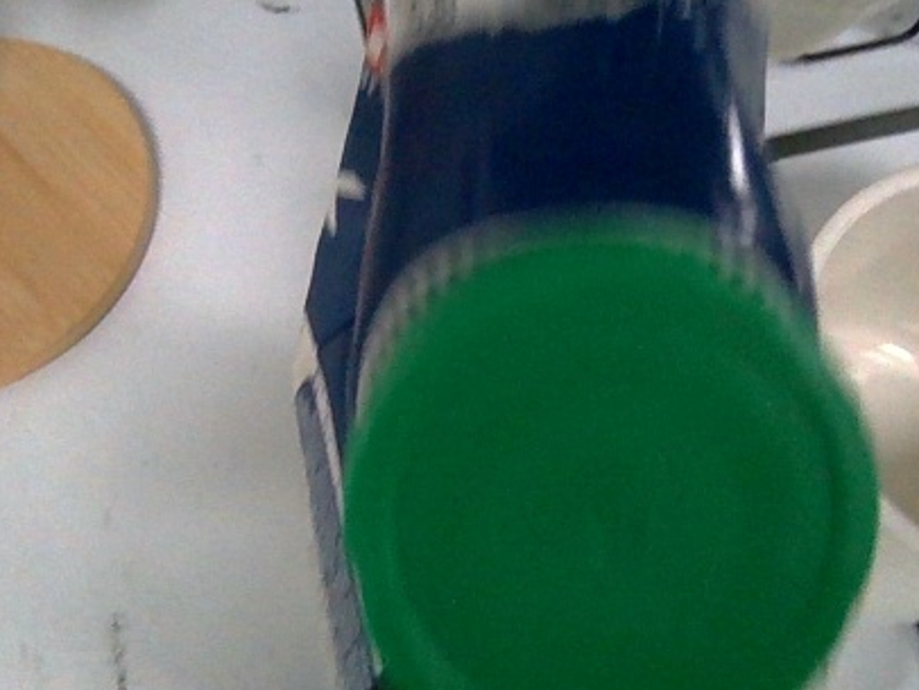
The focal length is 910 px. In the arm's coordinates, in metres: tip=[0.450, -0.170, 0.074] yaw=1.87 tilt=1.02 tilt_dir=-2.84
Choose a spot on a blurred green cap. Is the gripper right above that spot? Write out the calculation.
Blurred green cap: pixel (610, 512)
Spot straight below the gripper: (532, 511)
Offset right in the picture ≈ -0.001 m
Offset up in the picture ≈ -0.014 m
Picture right, in the arm's axes = (cos(yaw), sin(yaw)) = (cos(1.87), sin(1.87)) = (-0.295, 0.956)
Picture up, in the arm's axes = (-sin(yaw), cos(yaw)) = (-0.956, -0.295)
Move = offset right × picture right + offset up × picture up = -0.001 × (-0.295, 0.956) + (-0.014) × (-0.956, -0.295) = (0.014, 0.003) m
New position = tip + move = (0.450, -0.170) + (0.014, 0.003) = (0.464, -0.167) m
Length of the move = √(0.014² + 0.003²) = 0.014 m
Lined up (within 0.02 m)? 0.014 < 0.02, so yes
